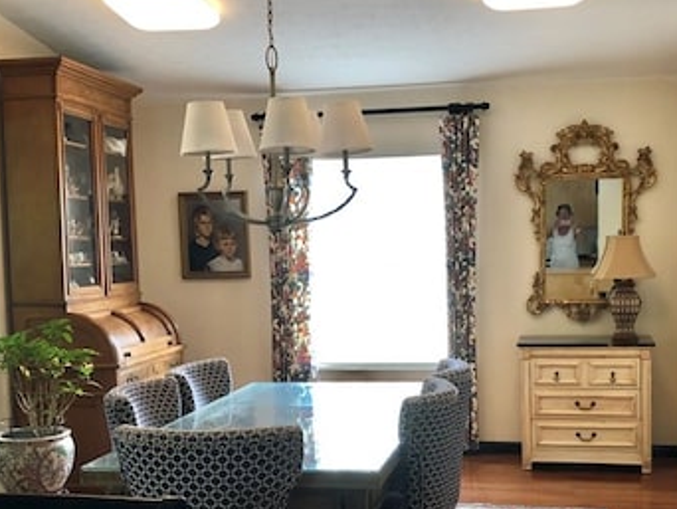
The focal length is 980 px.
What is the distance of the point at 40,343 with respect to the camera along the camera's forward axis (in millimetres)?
4650

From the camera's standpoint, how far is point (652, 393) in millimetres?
6044

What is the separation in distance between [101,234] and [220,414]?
2533mm

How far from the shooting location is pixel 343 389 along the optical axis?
14.0ft

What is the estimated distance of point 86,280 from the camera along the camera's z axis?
18.4 feet

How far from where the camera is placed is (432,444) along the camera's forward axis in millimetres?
3125

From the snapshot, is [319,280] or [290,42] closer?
[290,42]

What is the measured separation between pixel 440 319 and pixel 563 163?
4.19 feet

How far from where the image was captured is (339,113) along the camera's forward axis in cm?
336

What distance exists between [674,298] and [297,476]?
4.13m

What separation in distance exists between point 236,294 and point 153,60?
1656mm

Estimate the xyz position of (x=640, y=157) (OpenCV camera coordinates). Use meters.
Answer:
(1.87, -0.60, 6.07)

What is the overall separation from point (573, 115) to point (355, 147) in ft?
10.5

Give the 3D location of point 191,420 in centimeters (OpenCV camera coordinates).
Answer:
(-53, 60, 350)

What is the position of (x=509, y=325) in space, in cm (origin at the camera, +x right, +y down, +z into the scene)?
(111, 46, 631)

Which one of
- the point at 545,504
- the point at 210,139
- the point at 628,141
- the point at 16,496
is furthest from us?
the point at 628,141

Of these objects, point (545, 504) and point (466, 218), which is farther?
point (466, 218)

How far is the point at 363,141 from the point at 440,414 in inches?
38.2

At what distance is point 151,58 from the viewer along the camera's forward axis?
5.90 metres

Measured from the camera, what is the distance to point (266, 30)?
17.6 feet

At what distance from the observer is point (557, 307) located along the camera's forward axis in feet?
20.4

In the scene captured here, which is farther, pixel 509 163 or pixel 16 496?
pixel 509 163

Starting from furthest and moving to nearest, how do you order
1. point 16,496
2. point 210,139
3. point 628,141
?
point 628,141 → point 210,139 → point 16,496
